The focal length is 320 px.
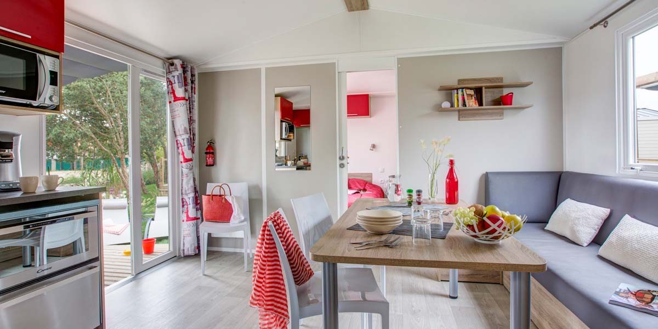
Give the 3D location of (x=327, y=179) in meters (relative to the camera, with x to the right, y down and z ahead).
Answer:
(-0.02, 0.17, 3.67)

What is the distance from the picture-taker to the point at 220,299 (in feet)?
8.54

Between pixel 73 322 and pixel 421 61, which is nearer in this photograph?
pixel 73 322

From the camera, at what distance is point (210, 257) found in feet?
12.1

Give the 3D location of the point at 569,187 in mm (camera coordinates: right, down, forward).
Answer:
(2120, 200, 2826)

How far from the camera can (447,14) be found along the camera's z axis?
3.21 metres

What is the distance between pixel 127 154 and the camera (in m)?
3.07

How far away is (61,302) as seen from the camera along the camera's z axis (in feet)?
6.27

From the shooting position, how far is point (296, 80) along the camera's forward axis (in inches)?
146

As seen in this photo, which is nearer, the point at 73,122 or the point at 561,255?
the point at 561,255

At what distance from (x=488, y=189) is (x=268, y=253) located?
257 cm

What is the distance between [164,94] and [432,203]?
3116mm

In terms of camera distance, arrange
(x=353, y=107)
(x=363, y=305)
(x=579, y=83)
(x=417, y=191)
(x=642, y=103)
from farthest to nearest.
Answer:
(x=353, y=107)
(x=579, y=83)
(x=642, y=103)
(x=417, y=191)
(x=363, y=305)

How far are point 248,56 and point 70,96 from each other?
5.90ft

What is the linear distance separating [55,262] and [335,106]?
271 centimetres

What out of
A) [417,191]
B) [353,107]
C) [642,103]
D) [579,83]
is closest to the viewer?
[417,191]

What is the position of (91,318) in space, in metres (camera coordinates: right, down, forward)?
(-1.53, 1.00, 2.08)

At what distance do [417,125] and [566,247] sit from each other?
1708 mm

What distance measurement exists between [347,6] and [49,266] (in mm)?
3244

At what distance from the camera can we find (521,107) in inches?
122

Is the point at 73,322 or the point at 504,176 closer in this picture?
the point at 73,322

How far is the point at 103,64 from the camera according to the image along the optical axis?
2891mm

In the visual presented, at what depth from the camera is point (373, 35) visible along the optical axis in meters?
3.50
